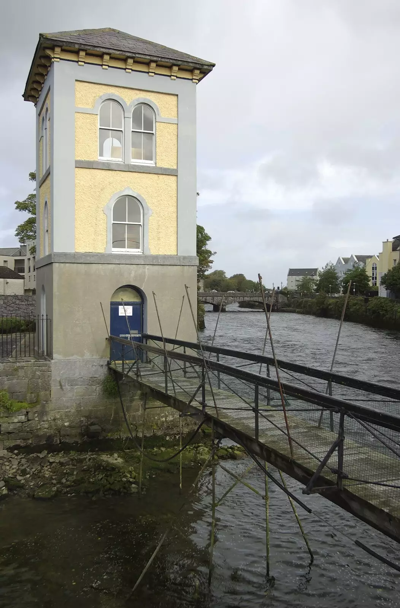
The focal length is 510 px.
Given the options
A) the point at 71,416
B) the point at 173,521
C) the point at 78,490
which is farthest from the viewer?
the point at 71,416

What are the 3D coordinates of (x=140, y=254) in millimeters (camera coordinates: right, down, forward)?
(-1727, -1440, 14773)

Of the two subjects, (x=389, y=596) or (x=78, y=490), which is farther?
(x=78, y=490)

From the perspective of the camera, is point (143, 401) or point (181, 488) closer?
point (181, 488)

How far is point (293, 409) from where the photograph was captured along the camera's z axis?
6996 millimetres

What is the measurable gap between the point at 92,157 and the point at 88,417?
7.25m

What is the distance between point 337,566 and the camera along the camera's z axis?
9156 millimetres

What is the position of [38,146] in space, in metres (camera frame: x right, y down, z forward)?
(-5.51, -5.37, 17.38)

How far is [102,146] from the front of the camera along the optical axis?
571 inches

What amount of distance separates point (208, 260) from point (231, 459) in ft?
79.3

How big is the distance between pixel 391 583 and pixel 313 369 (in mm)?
3958

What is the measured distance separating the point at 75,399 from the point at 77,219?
4.97 m

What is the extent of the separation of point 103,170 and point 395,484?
11416 millimetres

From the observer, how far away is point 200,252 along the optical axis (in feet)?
115

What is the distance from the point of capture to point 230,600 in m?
8.12

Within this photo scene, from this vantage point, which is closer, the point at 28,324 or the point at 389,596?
the point at 389,596

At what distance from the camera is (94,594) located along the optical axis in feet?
26.7

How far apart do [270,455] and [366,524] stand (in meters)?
5.35

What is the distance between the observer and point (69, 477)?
12.2 m

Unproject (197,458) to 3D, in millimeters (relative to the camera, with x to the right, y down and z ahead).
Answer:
(-77, 4179, 13727)

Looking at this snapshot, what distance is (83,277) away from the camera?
14078mm

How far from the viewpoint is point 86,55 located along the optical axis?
13977 mm

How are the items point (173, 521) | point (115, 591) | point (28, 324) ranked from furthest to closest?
point (28, 324)
point (173, 521)
point (115, 591)
